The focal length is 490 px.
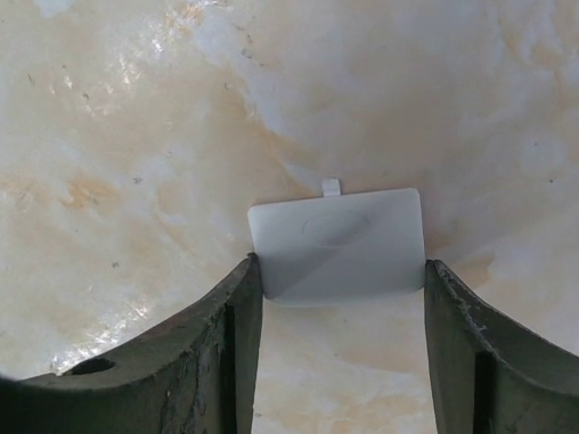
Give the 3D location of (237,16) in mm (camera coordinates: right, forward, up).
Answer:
(-12, 121, 49)

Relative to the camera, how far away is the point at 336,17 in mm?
119

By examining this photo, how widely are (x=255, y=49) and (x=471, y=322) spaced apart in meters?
0.083

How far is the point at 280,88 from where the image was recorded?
128 millimetres

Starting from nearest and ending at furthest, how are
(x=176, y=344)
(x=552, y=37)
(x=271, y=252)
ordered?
(x=176, y=344)
(x=552, y=37)
(x=271, y=252)

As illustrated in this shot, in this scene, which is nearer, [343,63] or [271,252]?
[343,63]

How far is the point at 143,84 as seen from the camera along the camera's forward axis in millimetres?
131

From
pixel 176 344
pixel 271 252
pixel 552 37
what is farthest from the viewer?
pixel 271 252

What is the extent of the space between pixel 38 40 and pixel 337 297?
10.4 centimetres

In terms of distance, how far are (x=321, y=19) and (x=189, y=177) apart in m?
0.056

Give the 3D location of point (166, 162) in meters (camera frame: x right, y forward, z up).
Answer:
(-0.033, 0.141, 0.015)

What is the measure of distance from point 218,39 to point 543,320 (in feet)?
0.439

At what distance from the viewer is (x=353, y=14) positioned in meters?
0.118

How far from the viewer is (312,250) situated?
5.72 inches

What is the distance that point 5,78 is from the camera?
0.437 ft

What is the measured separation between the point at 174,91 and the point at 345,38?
0.046 metres

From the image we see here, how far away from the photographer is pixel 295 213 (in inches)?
5.59

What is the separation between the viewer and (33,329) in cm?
17.2

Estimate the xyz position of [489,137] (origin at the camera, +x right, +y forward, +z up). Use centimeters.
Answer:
(5.5, 12.9, 2.2)

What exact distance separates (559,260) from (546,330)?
29 millimetres

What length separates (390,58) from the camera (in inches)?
4.80

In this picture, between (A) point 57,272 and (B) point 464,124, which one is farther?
(A) point 57,272

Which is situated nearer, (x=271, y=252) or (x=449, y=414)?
(x=449, y=414)
